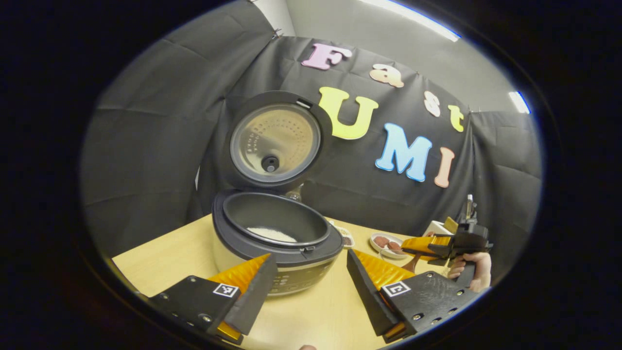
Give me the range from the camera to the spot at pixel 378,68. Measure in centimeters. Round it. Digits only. 72
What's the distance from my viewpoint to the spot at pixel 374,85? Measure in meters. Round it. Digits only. 0.75
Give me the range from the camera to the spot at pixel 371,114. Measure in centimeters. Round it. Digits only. 78
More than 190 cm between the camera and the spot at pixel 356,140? nope
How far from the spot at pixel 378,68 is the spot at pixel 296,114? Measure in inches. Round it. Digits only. 37
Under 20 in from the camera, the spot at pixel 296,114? yep
